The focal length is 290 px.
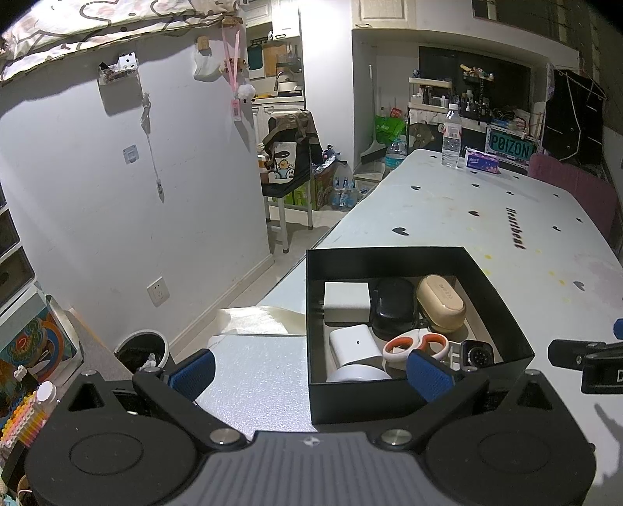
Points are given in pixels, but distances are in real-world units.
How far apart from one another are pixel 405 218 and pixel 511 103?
80.05 inches

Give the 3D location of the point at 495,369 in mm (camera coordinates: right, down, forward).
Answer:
(149, 69, 195)

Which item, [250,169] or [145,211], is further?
[250,169]

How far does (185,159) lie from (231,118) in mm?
297

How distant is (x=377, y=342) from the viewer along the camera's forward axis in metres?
0.298

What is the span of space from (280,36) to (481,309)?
8.444ft

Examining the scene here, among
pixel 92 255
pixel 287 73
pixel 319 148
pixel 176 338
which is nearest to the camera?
pixel 92 255

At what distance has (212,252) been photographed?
124.9 centimetres

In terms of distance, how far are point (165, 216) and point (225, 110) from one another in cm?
51.6

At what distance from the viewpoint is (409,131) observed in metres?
1.863

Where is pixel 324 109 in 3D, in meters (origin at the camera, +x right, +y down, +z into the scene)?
(0.105, -1.367, 1.979)

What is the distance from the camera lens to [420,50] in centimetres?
162.9

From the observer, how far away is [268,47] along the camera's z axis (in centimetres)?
218.5

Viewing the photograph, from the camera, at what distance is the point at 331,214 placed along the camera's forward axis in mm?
2211

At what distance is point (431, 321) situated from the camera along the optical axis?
0.993 feet

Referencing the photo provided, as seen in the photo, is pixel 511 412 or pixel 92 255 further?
pixel 92 255

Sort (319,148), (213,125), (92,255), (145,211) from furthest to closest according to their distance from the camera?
(319,148) → (213,125) → (145,211) → (92,255)

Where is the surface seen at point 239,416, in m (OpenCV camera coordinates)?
(-0.065, 0.118, 0.237)

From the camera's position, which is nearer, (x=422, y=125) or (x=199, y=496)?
(x=199, y=496)

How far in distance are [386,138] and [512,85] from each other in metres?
1.196

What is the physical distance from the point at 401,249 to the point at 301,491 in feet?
1.014

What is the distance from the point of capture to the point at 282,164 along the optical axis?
1.427m

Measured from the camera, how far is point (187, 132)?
0.920 metres
